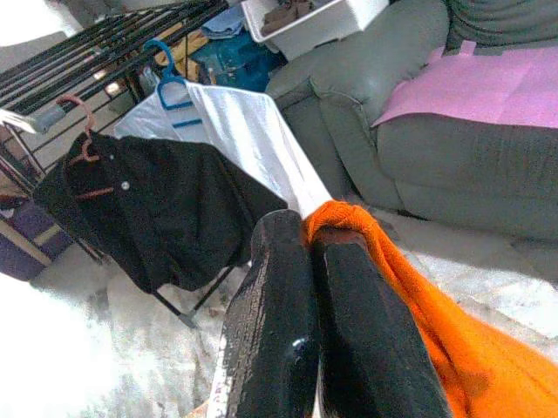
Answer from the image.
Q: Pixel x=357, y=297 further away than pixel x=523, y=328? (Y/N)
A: N.
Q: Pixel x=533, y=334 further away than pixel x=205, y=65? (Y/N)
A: N.
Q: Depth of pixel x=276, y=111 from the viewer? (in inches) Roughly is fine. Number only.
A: 29
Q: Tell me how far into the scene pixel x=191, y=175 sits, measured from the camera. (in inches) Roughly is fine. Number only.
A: 26
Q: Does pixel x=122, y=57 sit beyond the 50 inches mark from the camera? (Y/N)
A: N.
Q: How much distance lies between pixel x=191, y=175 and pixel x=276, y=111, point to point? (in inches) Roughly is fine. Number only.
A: 9
